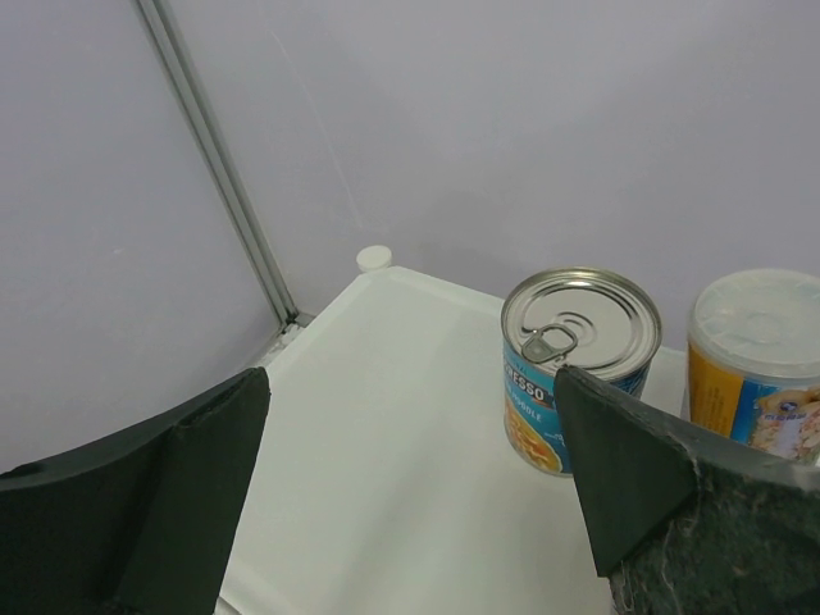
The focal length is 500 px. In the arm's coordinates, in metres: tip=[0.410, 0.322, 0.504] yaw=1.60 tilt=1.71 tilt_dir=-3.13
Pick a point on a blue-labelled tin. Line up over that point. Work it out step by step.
Blue-labelled tin: pixel (577, 352)
Going straight down, the gripper lands at: (464, 604)
Gap right in the image ≈ 0.074 m
Gap up in the image ≈ 0.085 m
Image right, in the arm's axes = (cos(yaw), sin(yaw)) = (cos(1.60), sin(1.60)) = (-0.029, 1.000)
Image up, in the arm's axes = (-sin(yaw), cos(yaw)) = (-1.000, -0.029)
Move = gap right × image right + gap up × image up = 0.074 × (-0.029, 1.000) + 0.085 × (-1.000, -0.029) = (-0.087, 0.072) m
New position = tip + move = (0.410, 0.322) + (-0.087, 0.072) = (0.323, 0.394) m
Length of the move = √((-0.087)² + 0.072²) = 0.113 m
Lined up to begin with (within 0.02 m)? 0.113 ≥ 0.02, so no
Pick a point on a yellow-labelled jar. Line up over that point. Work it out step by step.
Yellow-labelled jar: pixel (754, 359)
Going straight down, the gripper lands at: (464, 604)
Gap right in the image ≈ 0.133 m
Gap up in the image ≈ 0.041 m
Image right, in the arm's axes = (cos(yaw), sin(yaw)) = (cos(1.60), sin(1.60)) = (-0.029, 1.000)
Image up, in the arm's axes = (-sin(yaw), cos(yaw)) = (-1.000, -0.029)
Move = gap right × image right + gap up × image up = 0.133 × (-0.029, 1.000) + 0.041 × (-1.000, -0.029) = (-0.045, 0.132) m
New position = tip + move = (0.410, 0.322) + (-0.045, 0.132) = (0.365, 0.454) m
Length of the move = √((-0.045)² + 0.132²) = 0.139 m
Lined up to begin with (within 0.02 m)? 0.139 ≥ 0.02, so no
